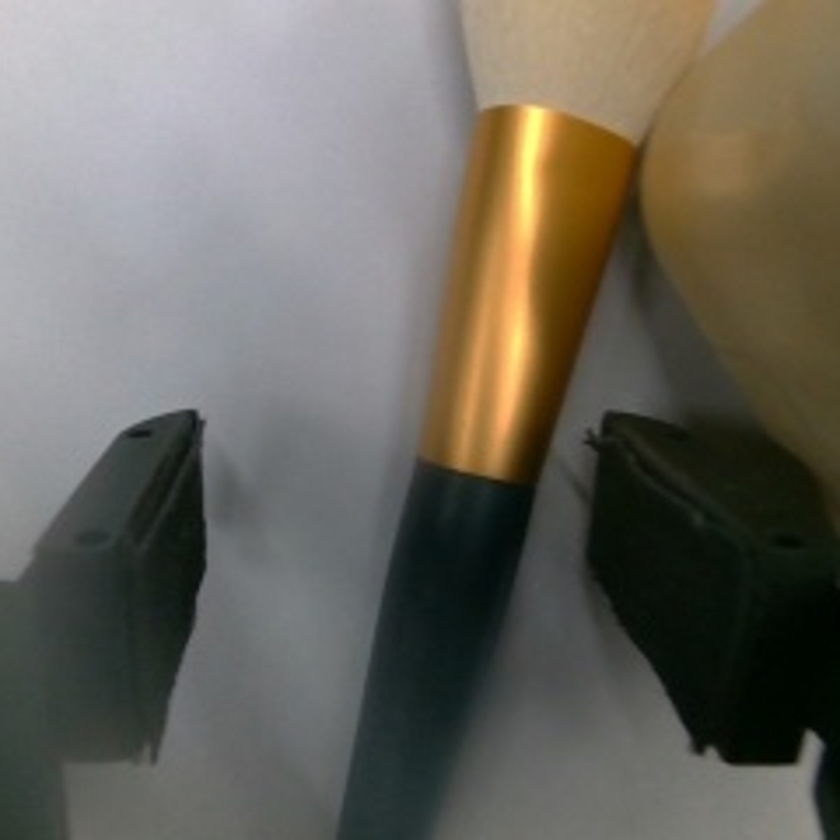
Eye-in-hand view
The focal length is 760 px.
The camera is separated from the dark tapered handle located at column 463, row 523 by 9.9 cm.
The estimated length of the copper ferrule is 4.6 cm.
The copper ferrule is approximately 1.8 cm in width.
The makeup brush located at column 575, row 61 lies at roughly 9.1 cm from the camera.
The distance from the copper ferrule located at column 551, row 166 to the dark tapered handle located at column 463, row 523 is 4.6 cm.
